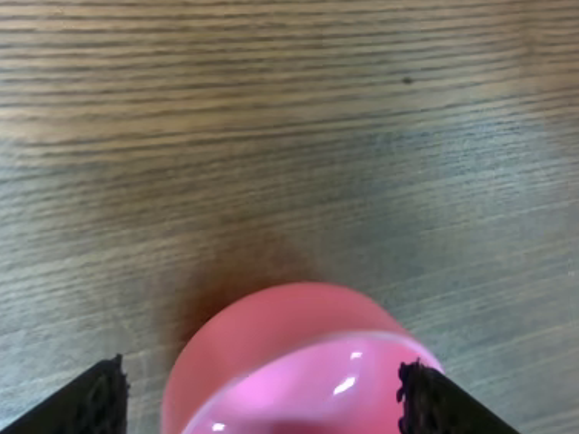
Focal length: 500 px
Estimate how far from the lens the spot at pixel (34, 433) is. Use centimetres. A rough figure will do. 6
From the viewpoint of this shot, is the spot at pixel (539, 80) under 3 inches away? No
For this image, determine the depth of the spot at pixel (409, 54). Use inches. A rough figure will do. 6
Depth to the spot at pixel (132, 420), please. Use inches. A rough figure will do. 6
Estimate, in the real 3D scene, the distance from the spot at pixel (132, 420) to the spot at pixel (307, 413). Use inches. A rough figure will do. 2
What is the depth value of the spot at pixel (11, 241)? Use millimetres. 123
